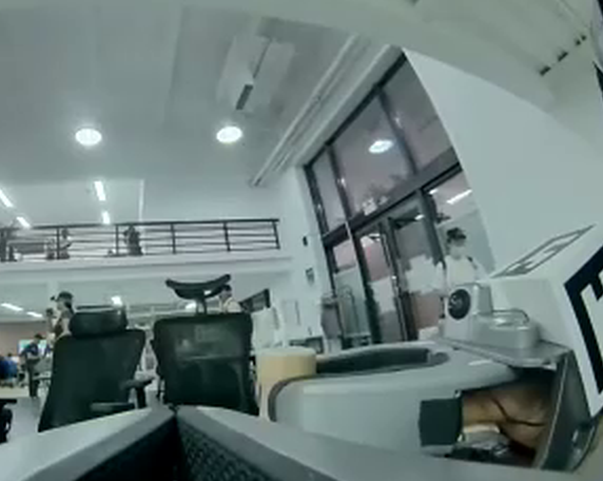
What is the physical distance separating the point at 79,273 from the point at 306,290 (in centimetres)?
493.1

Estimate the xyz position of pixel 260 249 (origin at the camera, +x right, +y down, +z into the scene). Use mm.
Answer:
(-943, 220, 7546)

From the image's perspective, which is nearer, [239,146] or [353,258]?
[353,258]

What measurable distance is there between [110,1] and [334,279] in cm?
625.1

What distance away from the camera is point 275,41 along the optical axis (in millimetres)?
5169

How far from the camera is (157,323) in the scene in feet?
5.034

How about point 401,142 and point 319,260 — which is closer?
point 401,142

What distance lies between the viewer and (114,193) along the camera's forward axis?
7288 mm

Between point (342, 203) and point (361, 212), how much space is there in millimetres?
624

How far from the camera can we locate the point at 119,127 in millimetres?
5752

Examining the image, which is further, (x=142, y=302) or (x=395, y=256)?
(x=142, y=302)

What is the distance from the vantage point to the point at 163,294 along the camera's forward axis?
6.459m

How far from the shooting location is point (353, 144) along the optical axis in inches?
247.96

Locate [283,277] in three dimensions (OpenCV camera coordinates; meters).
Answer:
(-0.409, 0.886, 7.804)

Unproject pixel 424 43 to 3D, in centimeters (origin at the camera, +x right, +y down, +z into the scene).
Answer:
(86.8, -123.6, 199.2)

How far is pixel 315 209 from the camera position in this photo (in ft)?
24.120

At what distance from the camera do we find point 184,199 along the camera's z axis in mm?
7429

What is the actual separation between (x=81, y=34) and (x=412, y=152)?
5.552 m

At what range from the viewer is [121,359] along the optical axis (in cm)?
126.5

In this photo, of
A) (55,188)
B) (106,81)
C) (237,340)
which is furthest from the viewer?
(55,188)

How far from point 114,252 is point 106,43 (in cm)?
435.1

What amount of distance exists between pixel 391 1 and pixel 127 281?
6.180m

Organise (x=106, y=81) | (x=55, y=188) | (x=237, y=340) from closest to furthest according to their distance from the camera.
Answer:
(x=237, y=340)
(x=106, y=81)
(x=55, y=188)
